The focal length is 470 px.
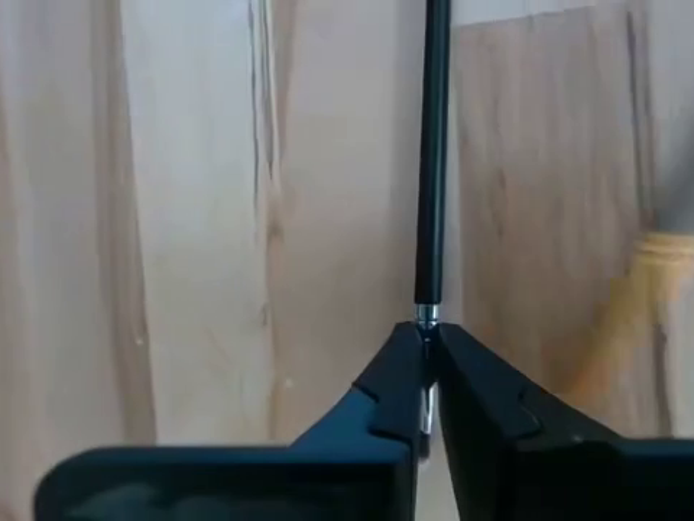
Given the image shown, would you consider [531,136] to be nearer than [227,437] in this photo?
Yes

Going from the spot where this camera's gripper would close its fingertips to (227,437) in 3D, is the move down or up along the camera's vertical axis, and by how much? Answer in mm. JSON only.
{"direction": "down", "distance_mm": 20}

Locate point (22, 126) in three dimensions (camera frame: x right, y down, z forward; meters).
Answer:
(-0.074, -0.031, 0.114)

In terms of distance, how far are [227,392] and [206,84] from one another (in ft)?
0.21

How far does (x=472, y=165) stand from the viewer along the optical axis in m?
0.08

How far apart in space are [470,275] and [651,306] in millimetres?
30

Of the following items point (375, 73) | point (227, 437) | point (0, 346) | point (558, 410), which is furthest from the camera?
point (0, 346)

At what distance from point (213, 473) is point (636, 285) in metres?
0.07

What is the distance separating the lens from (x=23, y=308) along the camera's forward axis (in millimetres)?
120

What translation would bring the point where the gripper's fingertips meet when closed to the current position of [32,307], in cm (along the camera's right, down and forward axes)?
(-9.6, -0.7, 1.1)

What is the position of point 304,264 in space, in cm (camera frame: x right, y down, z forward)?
(-0.8, 0.1, 9.2)

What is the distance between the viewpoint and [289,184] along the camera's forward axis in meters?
0.09

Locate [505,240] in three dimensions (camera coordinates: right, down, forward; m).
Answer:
(0.027, -0.003, 0.079)

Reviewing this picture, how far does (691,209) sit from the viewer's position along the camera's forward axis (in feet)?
0.23

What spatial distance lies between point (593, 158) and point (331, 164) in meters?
0.04

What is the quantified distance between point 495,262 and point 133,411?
3.57 inches

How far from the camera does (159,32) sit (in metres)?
0.10

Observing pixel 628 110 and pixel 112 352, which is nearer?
pixel 628 110

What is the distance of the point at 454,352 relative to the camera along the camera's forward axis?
0.08 metres

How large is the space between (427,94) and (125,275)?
77 mm

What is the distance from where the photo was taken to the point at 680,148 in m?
0.07

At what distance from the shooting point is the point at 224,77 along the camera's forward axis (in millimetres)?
92

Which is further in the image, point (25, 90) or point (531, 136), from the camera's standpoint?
point (25, 90)

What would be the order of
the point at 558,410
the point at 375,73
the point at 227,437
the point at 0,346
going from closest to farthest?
1. the point at 558,410
2. the point at 375,73
3. the point at 227,437
4. the point at 0,346

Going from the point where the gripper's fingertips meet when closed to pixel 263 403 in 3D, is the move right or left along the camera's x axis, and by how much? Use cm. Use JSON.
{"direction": "left", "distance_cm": 3.7}

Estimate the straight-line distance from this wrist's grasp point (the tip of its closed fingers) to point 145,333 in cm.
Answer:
6.5

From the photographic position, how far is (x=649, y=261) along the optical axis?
73 mm
